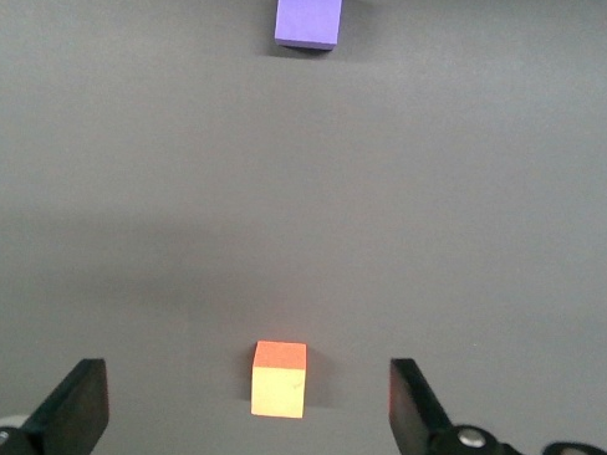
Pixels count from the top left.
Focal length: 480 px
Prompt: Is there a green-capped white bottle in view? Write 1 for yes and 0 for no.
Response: 0

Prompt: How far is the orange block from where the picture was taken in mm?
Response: Roughly 555 mm

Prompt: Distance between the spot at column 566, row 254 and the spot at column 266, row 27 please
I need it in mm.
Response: Roughly 429 mm

